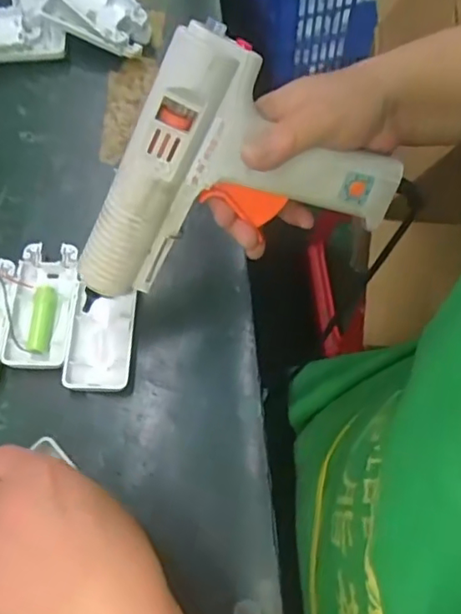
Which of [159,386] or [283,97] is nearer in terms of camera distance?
[283,97]

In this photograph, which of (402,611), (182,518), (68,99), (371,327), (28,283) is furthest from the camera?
(371,327)

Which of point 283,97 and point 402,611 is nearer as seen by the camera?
point 402,611

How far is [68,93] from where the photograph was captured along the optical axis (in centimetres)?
52.1

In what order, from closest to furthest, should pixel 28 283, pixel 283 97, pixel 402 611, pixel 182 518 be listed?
1. pixel 402 611
2. pixel 283 97
3. pixel 182 518
4. pixel 28 283

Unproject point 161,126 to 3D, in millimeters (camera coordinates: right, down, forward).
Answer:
(-39, -103, 331)

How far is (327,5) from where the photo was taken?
1.210 metres

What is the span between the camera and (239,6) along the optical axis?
3.768 ft

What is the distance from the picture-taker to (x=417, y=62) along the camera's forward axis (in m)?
0.348

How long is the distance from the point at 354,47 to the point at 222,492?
3.780 feet

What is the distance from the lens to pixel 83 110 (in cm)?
51.4

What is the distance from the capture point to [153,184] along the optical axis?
34.2cm

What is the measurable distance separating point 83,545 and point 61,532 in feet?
0.042

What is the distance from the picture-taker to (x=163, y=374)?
421mm

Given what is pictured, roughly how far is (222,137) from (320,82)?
0.221 feet

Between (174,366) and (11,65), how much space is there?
1.092 ft

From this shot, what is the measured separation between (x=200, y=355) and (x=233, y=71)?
7.85 inches

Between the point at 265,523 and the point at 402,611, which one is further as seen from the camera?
the point at 265,523

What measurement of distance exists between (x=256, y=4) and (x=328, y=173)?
3.076 ft

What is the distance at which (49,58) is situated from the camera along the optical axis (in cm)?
53.6

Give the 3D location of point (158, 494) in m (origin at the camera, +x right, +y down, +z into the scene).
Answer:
(-0.048, 0.125, 0.390)

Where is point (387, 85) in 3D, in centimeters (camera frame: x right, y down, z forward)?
(9.6, -13.5, 35.4)

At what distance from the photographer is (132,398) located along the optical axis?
1.353ft
